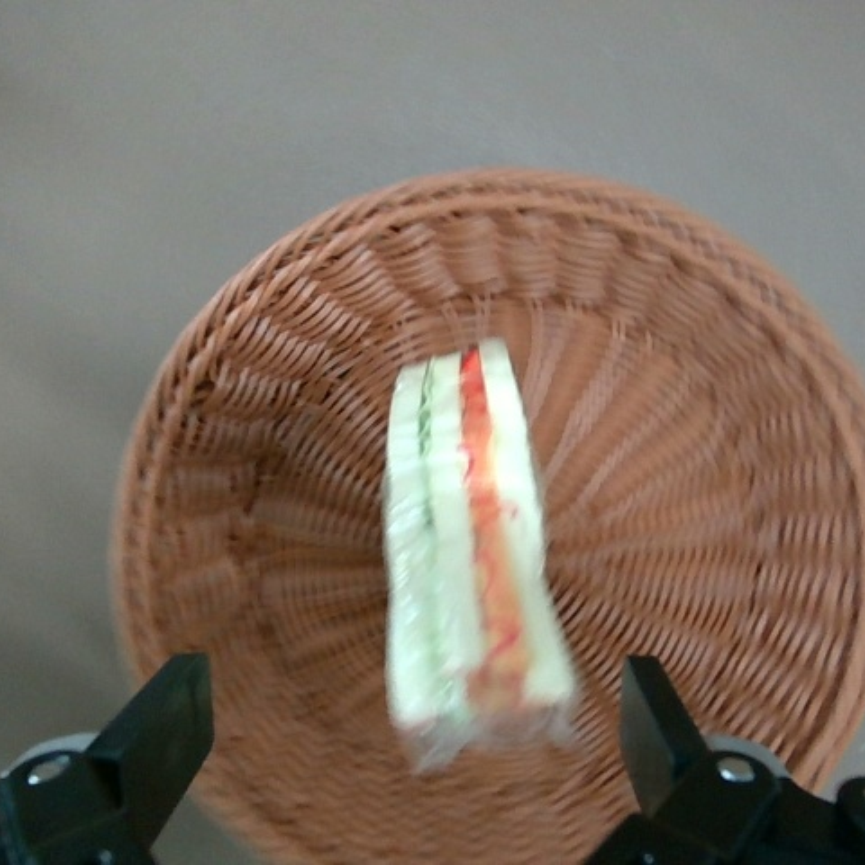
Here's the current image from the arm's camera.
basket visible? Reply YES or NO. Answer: YES
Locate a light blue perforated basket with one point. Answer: I don't see a light blue perforated basket.
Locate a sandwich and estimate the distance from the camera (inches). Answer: [473, 541], 8.3 inches
